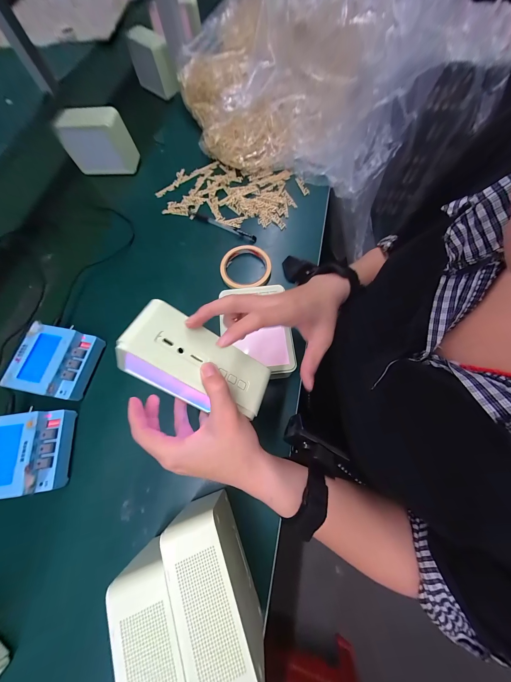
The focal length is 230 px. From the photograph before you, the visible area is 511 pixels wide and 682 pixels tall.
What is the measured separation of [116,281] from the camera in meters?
0.485

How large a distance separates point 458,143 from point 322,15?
44.5 centimetres

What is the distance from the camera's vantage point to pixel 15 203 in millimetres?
486

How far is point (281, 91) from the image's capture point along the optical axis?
51.4 centimetres

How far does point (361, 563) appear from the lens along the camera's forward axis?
0.734 ft

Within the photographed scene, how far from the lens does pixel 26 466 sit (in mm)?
296

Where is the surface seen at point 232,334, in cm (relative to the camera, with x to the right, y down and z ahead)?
(-1.8, -0.5, 18.3)

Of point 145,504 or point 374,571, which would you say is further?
point 145,504

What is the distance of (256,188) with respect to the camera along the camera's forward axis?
1.667ft

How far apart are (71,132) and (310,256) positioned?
59.1cm

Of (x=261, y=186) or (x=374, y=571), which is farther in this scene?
(x=261, y=186)

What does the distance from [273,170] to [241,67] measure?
0.948ft

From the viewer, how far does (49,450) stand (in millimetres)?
317

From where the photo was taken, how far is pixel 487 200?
141 mm

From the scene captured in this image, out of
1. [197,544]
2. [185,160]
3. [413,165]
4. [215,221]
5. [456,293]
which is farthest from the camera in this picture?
[413,165]

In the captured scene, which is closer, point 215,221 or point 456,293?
point 456,293

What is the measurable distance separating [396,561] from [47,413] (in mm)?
457

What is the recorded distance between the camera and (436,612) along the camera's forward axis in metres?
0.198

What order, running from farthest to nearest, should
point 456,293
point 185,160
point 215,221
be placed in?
point 185,160 > point 215,221 > point 456,293

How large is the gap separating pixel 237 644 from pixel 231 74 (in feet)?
3.165

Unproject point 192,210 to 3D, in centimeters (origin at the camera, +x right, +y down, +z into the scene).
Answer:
(-13.4, -27.6, 49.2)

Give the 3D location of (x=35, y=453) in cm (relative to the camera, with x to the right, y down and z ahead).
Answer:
(-29.2, 14.9, 30.8)

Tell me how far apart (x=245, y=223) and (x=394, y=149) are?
36.8 centimetres
